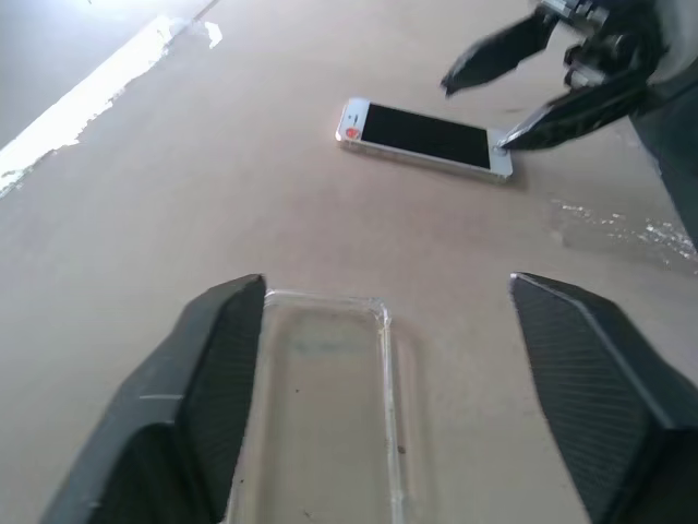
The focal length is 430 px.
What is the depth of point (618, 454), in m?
0.063
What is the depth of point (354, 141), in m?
0.281
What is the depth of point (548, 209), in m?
0.277
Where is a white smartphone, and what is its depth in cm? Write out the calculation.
Position in the image: (372, 128)
Endpoints: (340, 119), (511, 160)
Span in pixels = sqrt((511 - 340)^2 + (160 - 119)^2) = 176 px
True span ≈ 12.1 cm
Depth = focal length * true span / span in pixels = 430 * 12.1 / 176 = 29.6 cm
